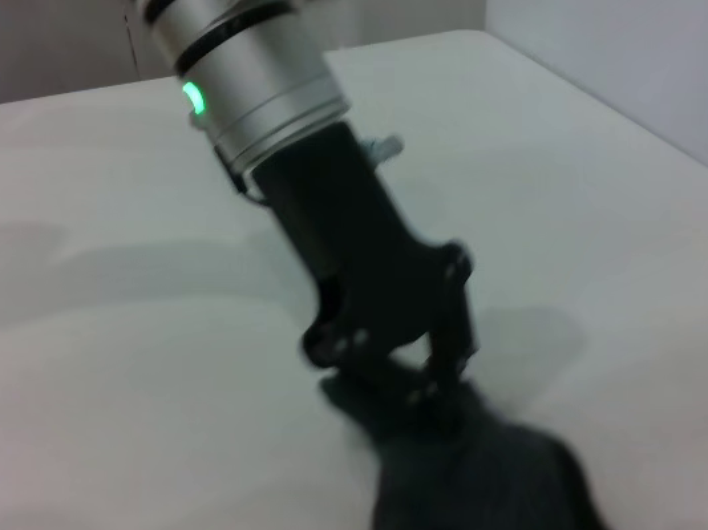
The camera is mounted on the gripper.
Can you tell how far the spot at (x=336, y=465) is from the camera?
I'd say 36.0 cm.
Quick one: the spot at (x=565, y=98) or the spot at (x=371, y=478), which is farther out from the camera?
Farther: the spot at (x=565, y=98)
Distance to the spot at (x=401, y=118) exceeds distance to the spot at (x=13, y=331) by how much?
Just about 20.9 cm.
